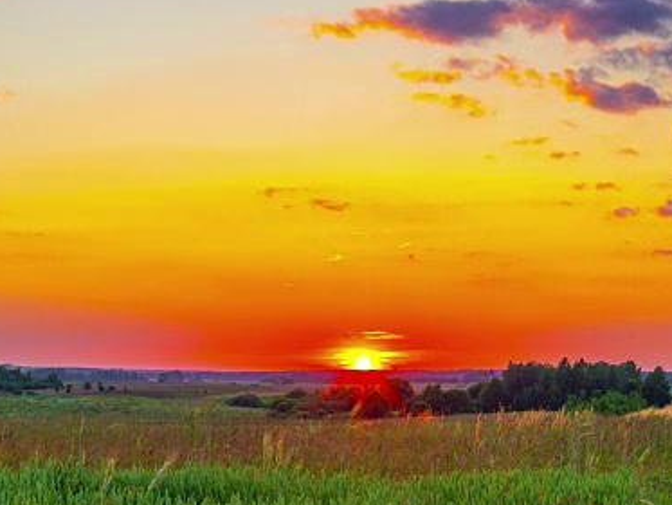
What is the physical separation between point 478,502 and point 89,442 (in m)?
7.60

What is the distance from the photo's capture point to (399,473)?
11221 millimetres

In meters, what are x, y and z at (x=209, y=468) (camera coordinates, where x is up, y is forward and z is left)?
(-2.20, 9.78, 1.29)

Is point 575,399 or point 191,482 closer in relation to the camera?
point 191,482

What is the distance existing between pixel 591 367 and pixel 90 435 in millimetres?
71952

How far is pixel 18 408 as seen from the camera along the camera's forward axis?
181 ft

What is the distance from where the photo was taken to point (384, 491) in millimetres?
8745

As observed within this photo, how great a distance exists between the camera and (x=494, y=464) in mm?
12338

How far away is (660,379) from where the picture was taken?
76769 millimetres

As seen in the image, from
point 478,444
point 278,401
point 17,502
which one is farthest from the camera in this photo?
point 278,401

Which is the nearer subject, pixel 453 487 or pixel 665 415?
pixel 453 487

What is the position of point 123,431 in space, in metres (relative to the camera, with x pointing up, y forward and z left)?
(-3.04, 16.10, 3.59)

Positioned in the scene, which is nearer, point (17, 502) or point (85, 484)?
point (17, 502)

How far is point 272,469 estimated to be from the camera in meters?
9.83

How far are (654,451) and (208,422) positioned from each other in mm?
6650

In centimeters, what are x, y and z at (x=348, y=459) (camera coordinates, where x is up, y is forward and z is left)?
(-259, 1221, -15)

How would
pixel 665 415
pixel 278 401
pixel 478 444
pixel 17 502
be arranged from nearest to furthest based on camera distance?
pixel 17 502 → pixel 478 444 → pixel 665 415 → pixel 278 401

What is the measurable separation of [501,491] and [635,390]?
2799 inches

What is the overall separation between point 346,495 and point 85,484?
2387 millimetres

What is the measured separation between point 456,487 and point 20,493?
3893 millimetres

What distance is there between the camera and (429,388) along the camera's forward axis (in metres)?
79.7

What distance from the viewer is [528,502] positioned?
8677mm

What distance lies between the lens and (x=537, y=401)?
76904mm
